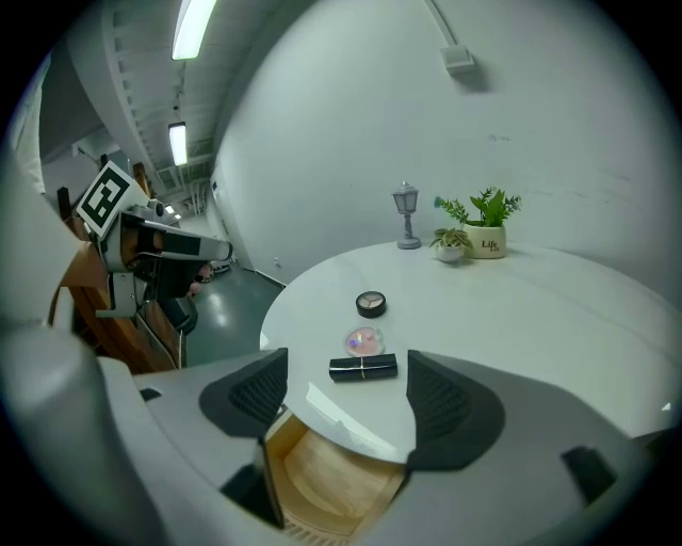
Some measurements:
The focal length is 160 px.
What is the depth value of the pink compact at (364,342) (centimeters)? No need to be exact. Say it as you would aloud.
Twenty-one centimetres.

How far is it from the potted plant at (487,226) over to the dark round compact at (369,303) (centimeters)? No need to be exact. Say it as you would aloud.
Thirty-six centimetres.

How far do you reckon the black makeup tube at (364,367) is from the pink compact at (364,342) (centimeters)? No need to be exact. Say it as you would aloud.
Five centimetres.

